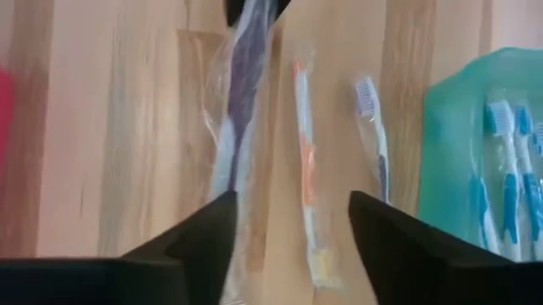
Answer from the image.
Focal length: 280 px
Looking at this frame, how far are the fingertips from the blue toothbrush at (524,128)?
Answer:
26.0 cm.
